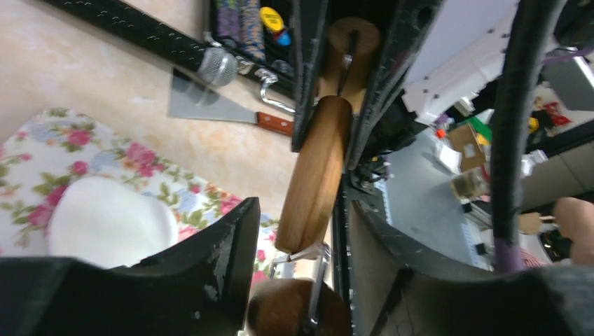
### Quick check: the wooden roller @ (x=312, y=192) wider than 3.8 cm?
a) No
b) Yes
a) No

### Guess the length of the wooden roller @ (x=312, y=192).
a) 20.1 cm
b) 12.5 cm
b) 12.5 cm

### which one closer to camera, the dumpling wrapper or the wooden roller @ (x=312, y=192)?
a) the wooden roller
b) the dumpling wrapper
a) the wooden roller

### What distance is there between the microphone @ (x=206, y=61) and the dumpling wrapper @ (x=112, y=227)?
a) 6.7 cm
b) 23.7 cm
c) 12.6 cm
b) 23.7 cm

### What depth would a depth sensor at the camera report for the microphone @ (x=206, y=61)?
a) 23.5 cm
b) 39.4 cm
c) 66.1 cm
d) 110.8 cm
b) 39.4 cm

